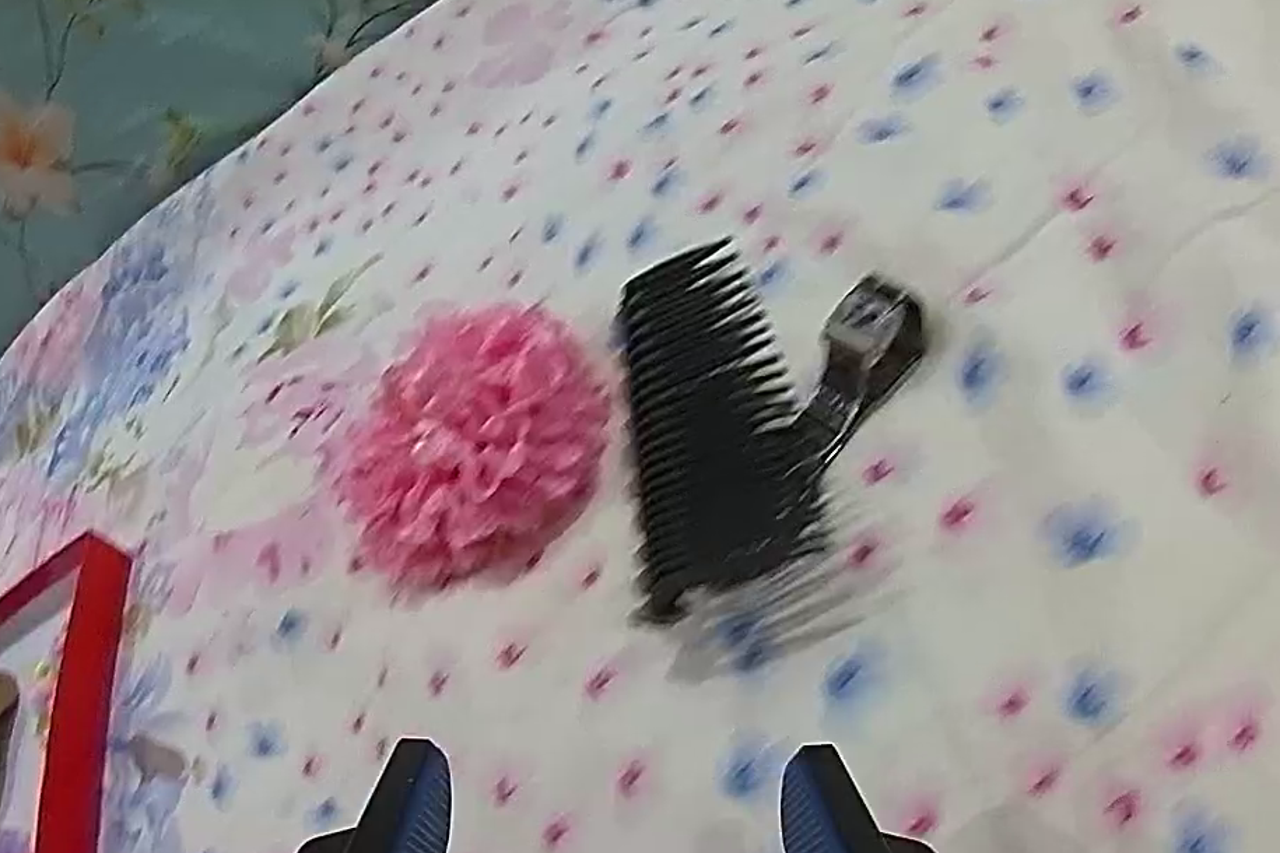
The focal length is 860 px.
- To have a horizontal scan of the image reach the pink fluffy scrunchie only after the black comb, should it begin at the right or left edge?
(A) left
(B) right
- B
- Which way would a fan aimed from the pink fluffy scrunchie at the black comb push the air, left or right as seen by the camera?
(A) left
(B) right
- B
